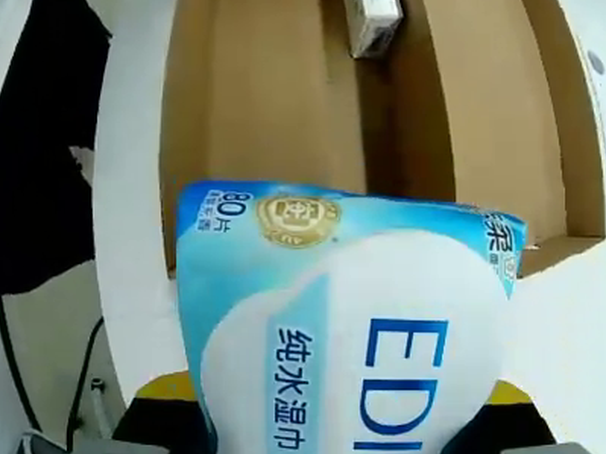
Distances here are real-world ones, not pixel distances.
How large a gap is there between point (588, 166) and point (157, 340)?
0.388 meters

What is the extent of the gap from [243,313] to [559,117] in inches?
11.48

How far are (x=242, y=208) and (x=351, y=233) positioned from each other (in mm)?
26

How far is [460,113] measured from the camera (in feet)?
0.519

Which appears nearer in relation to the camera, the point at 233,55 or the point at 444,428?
the point at 444,428

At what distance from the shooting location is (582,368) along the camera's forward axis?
262 millimetres

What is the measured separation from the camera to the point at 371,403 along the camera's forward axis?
0.063 metres

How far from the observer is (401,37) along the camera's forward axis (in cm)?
19.5

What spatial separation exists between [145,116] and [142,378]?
0.230 m

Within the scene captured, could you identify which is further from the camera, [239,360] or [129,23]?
[129,23]

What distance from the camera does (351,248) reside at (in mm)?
65

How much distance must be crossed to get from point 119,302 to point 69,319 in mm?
1080

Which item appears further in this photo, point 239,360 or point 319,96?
point 319,96

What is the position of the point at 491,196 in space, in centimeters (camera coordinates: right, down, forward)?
(11.1, -1.9, 16.6)

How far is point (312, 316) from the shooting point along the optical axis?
6.4cm

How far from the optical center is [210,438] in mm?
69

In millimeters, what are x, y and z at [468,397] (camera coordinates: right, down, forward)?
(39, 41, 62)

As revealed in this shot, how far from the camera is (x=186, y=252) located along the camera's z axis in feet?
0.233

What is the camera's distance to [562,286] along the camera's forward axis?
0.849ft

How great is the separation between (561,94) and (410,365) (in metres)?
0.279

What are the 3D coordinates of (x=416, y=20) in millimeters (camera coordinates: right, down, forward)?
(72, -135, 168)
